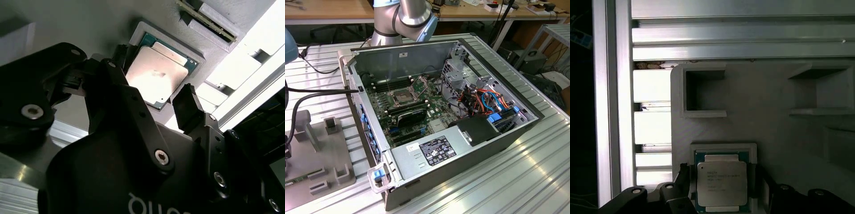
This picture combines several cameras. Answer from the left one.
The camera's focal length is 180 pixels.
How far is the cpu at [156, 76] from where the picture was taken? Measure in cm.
13.9 cm
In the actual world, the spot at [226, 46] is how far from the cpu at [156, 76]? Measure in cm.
5.3 cm
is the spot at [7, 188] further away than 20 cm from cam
yes
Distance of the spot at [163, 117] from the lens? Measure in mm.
183 mm
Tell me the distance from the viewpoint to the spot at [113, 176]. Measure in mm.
61 mm
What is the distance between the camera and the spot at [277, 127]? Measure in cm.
130.1 cm
